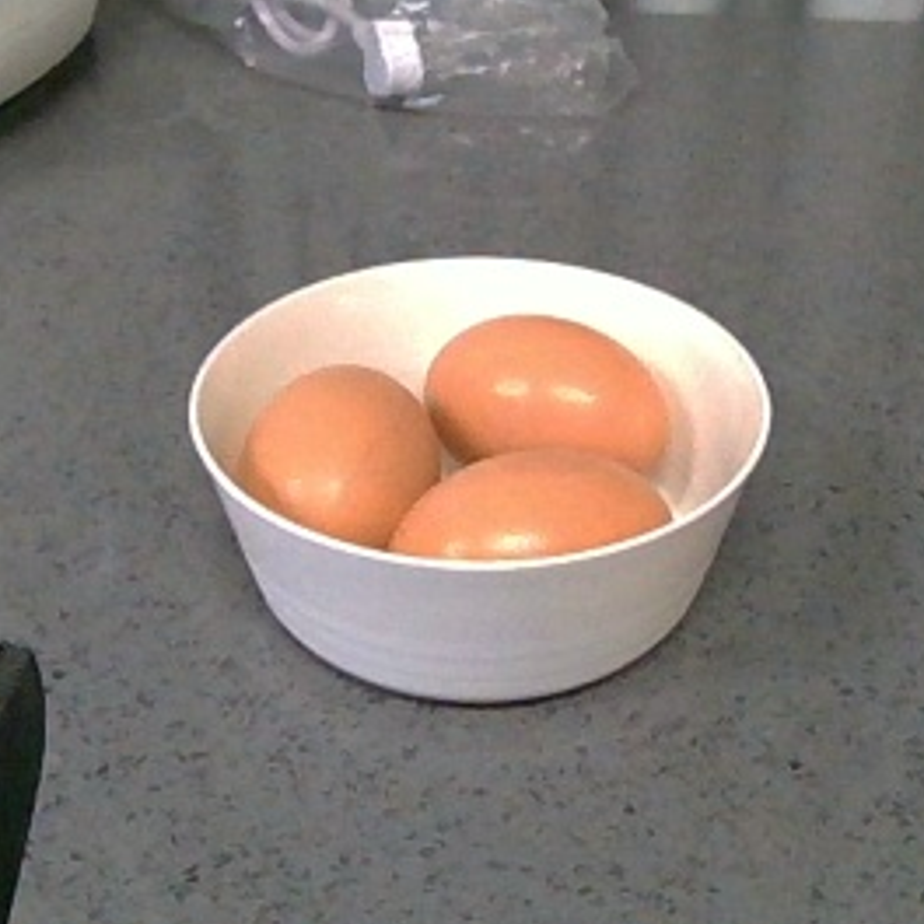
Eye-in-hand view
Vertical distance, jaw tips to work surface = 12.3 centimetres
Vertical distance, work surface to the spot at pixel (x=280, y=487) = 3.5 centimetres
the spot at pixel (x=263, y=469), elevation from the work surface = 3.5 centimetres
